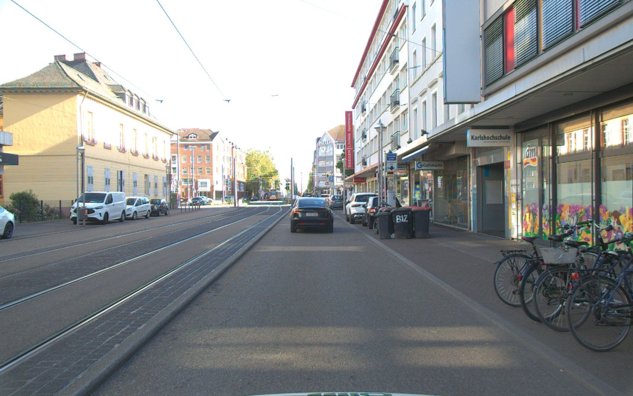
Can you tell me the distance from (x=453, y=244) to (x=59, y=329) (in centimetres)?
1221

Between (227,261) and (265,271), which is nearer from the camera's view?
(265,271)

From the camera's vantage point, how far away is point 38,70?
39.7 m

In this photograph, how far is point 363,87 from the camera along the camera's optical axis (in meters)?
59.4

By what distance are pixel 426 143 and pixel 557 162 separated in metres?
7.98

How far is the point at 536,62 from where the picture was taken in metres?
14.7

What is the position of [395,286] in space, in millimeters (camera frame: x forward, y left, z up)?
(9045, -1254, -1489)

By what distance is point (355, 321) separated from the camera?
257 inches

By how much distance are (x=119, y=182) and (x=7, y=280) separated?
38924 millimetres

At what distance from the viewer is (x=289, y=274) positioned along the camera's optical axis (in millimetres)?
10348

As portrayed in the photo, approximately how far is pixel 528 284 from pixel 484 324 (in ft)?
2.31

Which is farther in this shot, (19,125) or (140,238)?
(19,125)

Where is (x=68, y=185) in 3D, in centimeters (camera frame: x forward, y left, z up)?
(3861, 1836, 66)

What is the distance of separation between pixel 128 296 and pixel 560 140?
1377 centimetres

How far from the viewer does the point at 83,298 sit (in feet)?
25.2

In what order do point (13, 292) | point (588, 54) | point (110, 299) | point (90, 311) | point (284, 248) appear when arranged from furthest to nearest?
1. point (284, 248)
2. point (588, 54)
3. point (13, 292)
4. point (110, 299)
5. point (90, 311)

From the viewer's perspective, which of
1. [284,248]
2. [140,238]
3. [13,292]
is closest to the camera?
[13,292]

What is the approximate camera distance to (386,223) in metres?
19.3

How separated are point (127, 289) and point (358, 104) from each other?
198ft

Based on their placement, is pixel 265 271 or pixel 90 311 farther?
pixel 265 271

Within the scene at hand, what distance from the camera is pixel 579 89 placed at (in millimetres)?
11061

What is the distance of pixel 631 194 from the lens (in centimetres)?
1085

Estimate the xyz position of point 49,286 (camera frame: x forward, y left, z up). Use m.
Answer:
(8.80, 4.50, -1.44)
